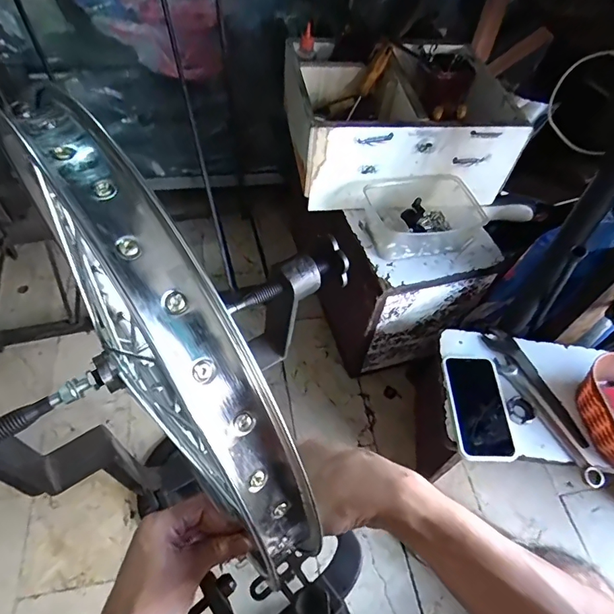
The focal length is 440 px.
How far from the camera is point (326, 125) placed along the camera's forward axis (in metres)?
0.640

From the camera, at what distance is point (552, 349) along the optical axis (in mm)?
689

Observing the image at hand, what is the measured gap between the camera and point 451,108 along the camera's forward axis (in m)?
0.806

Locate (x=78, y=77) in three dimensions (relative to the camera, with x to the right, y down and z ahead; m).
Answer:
(-0.546, -0.547, 1.038)

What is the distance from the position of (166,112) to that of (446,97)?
2.052 feet

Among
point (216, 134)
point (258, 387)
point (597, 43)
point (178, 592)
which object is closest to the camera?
point (258, 387)

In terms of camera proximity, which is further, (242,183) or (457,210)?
(242,183)

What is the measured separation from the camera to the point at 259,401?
217 mm

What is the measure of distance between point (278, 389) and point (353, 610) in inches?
15.12

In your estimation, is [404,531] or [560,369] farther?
[560,369]

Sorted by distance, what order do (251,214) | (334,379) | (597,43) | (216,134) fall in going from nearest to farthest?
1. (597,43)
2. (334,379)
3. (216,134)
4. (251,214)

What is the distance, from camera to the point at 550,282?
23.82 inches

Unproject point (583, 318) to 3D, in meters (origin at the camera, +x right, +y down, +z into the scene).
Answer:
(0.413, 0.017, 0.650)

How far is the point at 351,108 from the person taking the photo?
2.480 ft

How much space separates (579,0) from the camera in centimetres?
57.0

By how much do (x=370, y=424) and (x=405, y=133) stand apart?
0.528 meters

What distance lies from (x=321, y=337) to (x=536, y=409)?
45.6 cm

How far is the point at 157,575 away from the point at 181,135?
0.939 m

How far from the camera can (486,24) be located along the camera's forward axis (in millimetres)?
843

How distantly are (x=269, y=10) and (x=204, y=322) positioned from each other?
1108 millimetres

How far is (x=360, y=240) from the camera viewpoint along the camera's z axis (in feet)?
2.360

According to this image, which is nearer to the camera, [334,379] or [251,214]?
[334,379]

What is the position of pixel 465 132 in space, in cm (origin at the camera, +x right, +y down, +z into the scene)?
(24.0, -26.4, 65.8)
